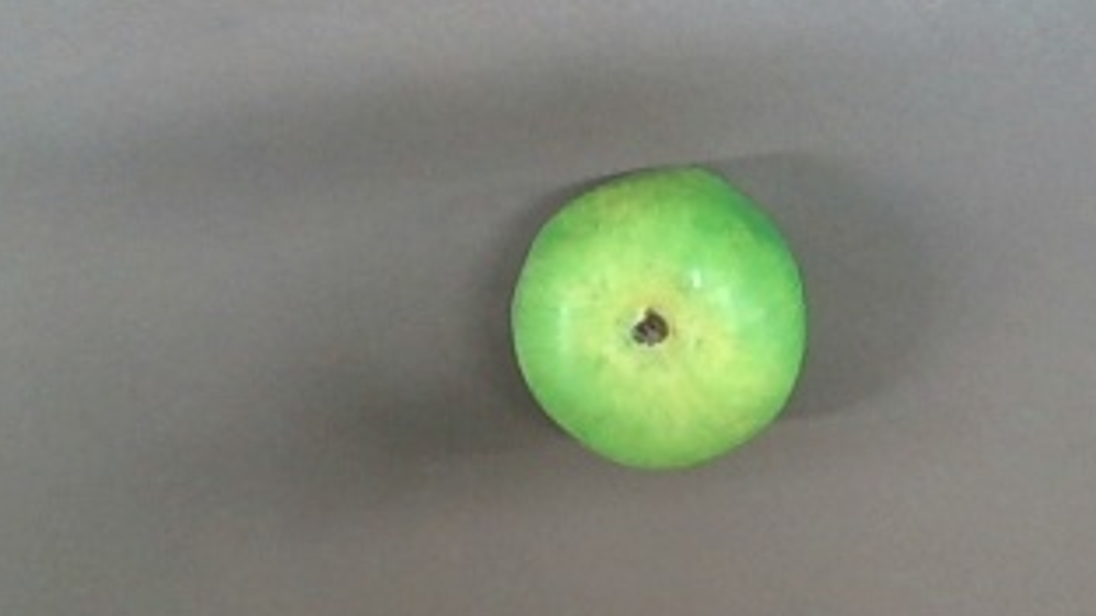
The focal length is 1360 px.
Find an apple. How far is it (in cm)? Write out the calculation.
Pixel: (663, 292)
Edge pixels: (658, 169), (658, 467)
Size in pixels = 467 − 169 = 298 px
True size ≈ 7.7 cm
Depth = focal length × true size / size in pixels = 1360 × 7.7 / 298 = 35.1 cm
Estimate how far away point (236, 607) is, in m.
0.426
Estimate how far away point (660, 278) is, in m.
0.334
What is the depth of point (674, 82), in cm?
39.2
